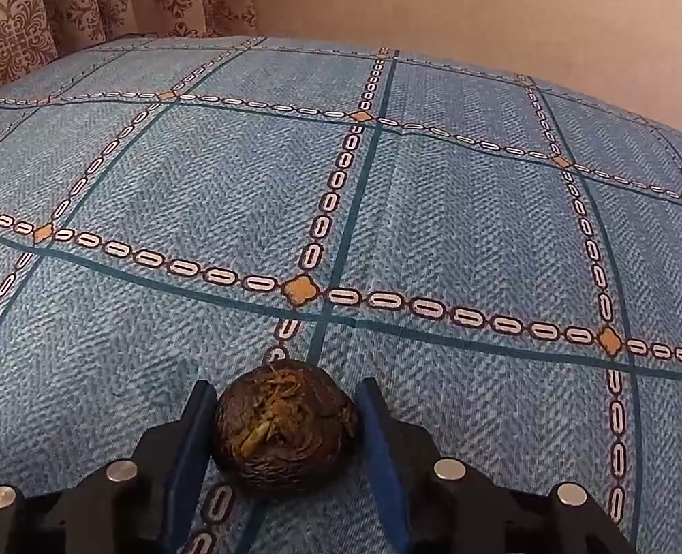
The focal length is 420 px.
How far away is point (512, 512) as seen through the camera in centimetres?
7.0

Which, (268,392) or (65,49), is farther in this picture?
(65,49)

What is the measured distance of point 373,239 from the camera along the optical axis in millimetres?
169

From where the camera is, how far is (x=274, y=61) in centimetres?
29.3

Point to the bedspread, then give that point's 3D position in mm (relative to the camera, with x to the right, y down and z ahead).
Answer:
(460, 215), at (54, -27, 181)

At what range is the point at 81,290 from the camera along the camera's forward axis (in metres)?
0.14

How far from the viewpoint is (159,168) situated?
7.45 inches

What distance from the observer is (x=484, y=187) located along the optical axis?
0.20 metres

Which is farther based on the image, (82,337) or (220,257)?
(220,257)

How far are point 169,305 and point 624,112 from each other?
1.311 ft

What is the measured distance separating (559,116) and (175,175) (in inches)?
10.65

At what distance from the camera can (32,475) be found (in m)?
0.10

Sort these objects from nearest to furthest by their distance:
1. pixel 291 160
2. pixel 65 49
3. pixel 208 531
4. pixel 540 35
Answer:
1. pixel 208 531
2. pixel 291 160
3. pixel 65 49
4. pixel 540 35

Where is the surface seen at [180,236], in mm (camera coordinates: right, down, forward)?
(-66, -17, 165)

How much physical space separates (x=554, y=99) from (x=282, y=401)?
32.6cm

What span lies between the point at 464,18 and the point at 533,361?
3.001 feet

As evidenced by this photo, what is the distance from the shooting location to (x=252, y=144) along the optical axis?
0.21m

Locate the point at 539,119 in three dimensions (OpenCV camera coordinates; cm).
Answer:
(14.5, -11.1, 26.2)

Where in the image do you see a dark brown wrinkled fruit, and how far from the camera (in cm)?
(286, 440), 9.7 cm
